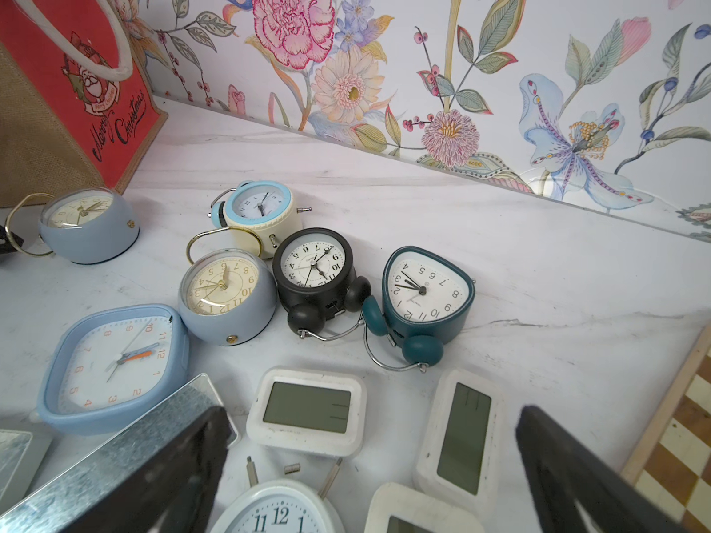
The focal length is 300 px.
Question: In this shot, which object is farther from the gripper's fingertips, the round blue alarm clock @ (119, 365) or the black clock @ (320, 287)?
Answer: The round blue alarm clock.

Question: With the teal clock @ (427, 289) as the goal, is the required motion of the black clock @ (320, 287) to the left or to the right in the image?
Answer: Right.

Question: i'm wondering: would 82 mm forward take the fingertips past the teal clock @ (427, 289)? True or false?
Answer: False.

